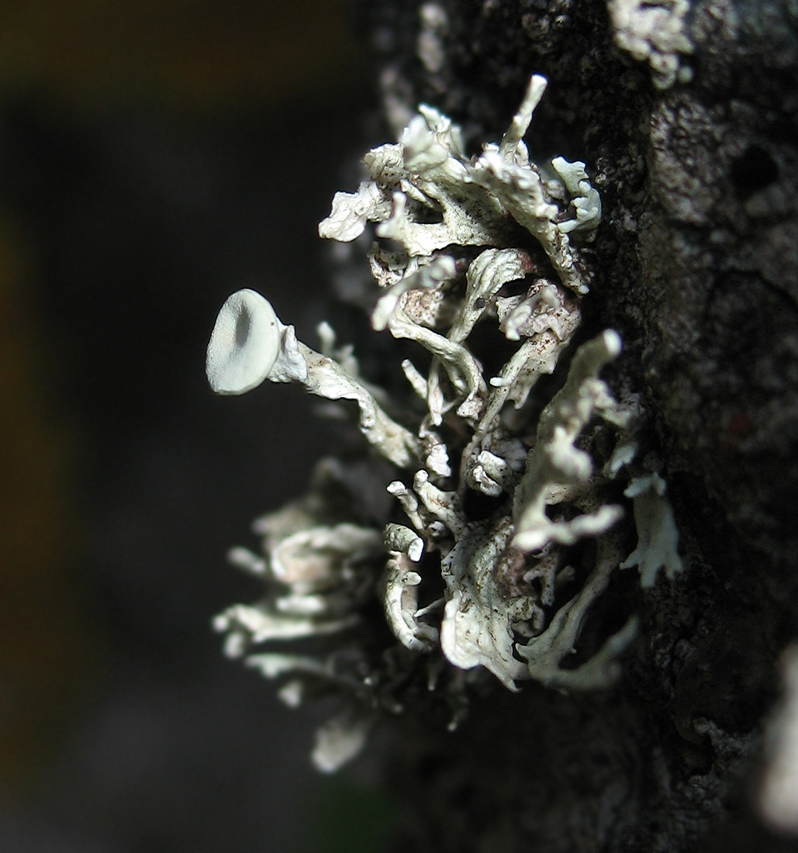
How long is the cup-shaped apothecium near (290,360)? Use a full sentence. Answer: The overall length of the cup-shaped apothecium near (290,360) works out to 11 millimeters.
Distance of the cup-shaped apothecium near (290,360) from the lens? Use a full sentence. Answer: The cup-shaped apothecium near (290,360) has a depth from the camera of 51 millimeters.
